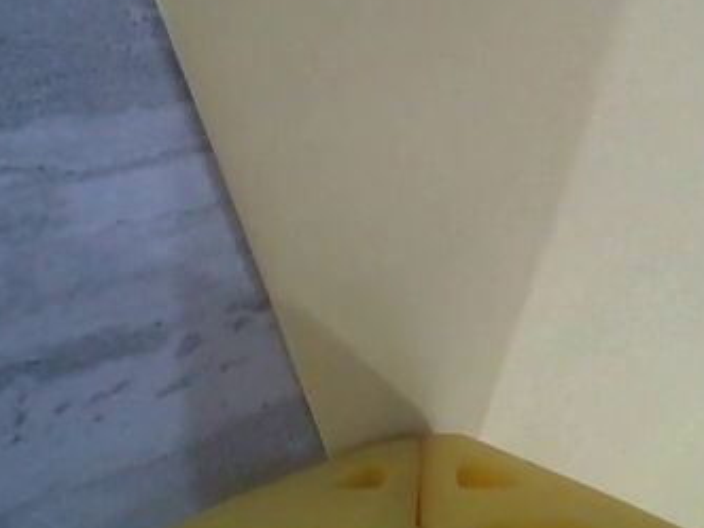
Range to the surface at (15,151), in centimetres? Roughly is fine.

7 centimetres.

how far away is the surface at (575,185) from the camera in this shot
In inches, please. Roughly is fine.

4 inches.

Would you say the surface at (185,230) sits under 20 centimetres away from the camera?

Yep.

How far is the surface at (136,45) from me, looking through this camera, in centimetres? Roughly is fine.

7 centimetres.

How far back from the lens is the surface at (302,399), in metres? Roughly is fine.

0.09 metres.

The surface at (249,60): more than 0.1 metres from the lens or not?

Nope.

